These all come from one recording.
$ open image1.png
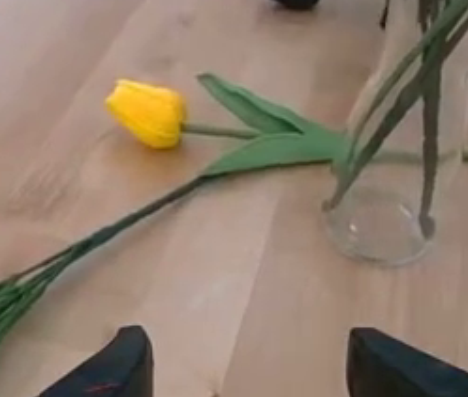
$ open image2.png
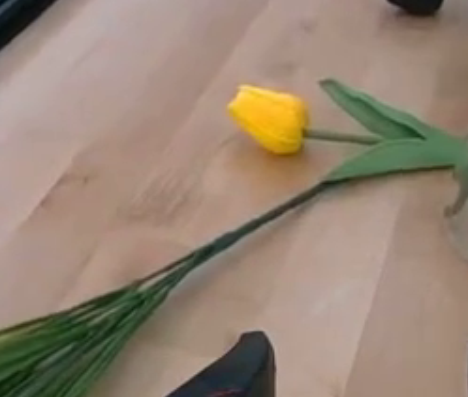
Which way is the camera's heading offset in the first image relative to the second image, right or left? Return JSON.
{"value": "right"}
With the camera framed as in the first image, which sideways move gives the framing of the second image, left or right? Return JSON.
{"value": "left"}
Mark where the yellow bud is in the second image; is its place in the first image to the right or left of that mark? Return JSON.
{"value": "left"}
